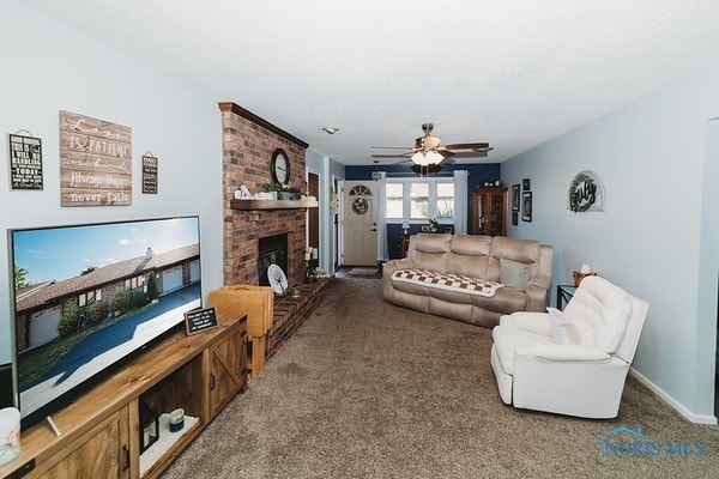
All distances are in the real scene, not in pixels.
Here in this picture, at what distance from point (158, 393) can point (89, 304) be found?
964 mm

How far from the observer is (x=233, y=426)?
7.61ft

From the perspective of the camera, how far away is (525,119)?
3.80m

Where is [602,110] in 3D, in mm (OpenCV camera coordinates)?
(2255, -1197, 3414)

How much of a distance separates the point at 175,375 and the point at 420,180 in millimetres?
6753

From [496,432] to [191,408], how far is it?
1.88m

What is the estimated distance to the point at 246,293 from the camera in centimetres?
298

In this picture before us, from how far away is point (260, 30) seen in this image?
6.28 feet

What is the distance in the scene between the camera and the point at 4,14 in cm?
155

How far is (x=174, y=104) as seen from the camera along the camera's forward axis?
8.70ft

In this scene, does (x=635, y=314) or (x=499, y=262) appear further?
(x=499, y=262)

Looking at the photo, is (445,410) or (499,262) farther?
(499,262)

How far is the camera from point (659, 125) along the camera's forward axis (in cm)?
276

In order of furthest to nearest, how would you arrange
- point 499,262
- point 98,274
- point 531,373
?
point 499,262
point 531,373
point 98,274

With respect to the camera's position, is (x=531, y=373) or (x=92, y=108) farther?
(x=531, y=373)

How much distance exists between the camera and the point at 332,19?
1.80m

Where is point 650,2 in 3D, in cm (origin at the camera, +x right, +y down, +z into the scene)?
(128, -104, 162)

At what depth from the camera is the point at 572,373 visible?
7.68ft

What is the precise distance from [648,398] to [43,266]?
12.2 feet

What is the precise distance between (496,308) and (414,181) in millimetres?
4528

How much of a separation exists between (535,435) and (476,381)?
701mm

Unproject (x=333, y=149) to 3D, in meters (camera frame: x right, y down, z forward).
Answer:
(-0.41, -1.43, 5.81)

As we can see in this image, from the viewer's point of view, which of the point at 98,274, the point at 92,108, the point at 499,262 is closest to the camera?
the point at 98,274
